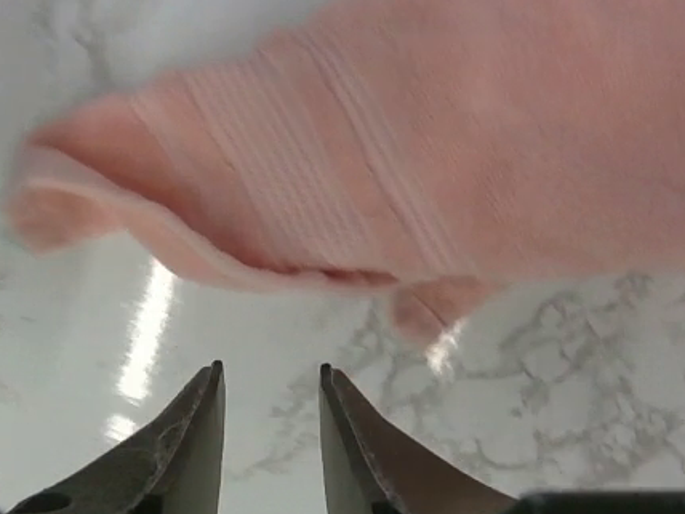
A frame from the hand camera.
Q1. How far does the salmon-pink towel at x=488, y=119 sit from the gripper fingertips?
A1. ~110 millimeters

